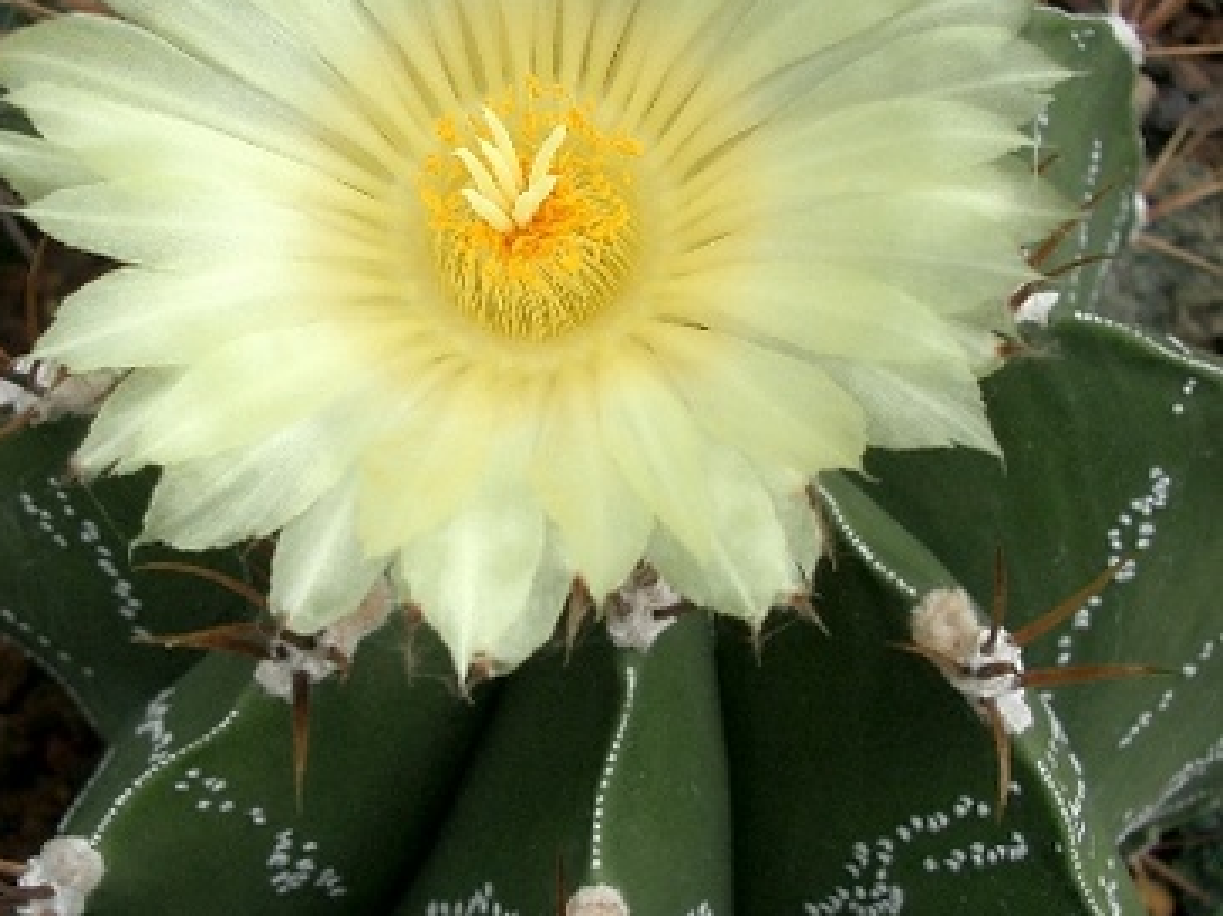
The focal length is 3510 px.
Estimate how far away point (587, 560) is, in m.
0.244
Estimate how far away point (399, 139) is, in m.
0.290
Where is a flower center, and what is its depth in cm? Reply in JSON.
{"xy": [530, 213], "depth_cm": 27.5}
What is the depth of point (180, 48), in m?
0.271
